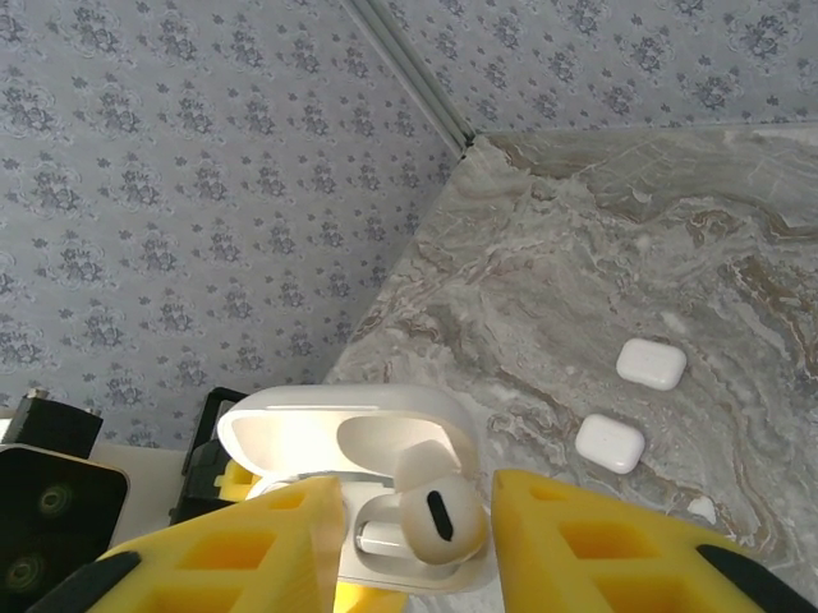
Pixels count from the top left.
How far is the white earbud located at 441,517 displaced sideways from the gripper fingers? Use a full sentence.
Answer:
In the left-right direction, the white earbud located at 441,517 is displaced from the claw by 0.4 centimetres to the right.
